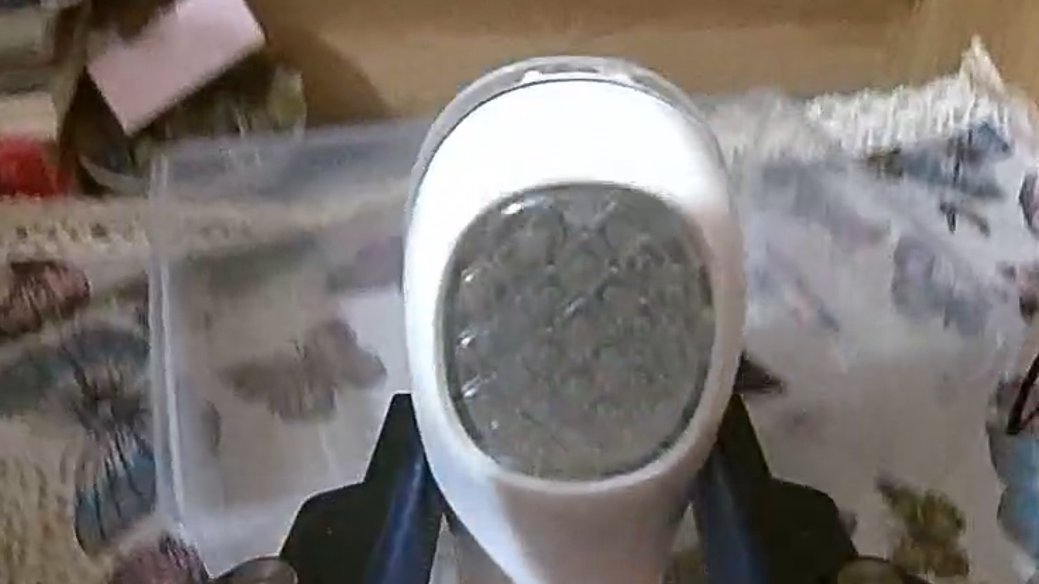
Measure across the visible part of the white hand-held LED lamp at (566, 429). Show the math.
Physical span: about 3.4 cm
Edge pixels: (420, 429), (717, 429)
Span in pixels = 717 - 420 = 297 px
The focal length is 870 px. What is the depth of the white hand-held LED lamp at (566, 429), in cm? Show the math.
Depth = focal length * physical span / span in pixels = 870 * 3.4 / 297 = 10.0 cm
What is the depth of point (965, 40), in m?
0.523
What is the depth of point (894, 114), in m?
0.501
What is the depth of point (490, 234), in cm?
9.6
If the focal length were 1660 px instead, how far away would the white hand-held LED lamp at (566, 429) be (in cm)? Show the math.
Depth = focal length * physical span / span in pixels = 1660 * 3.4 / 297 = 19.0 cm
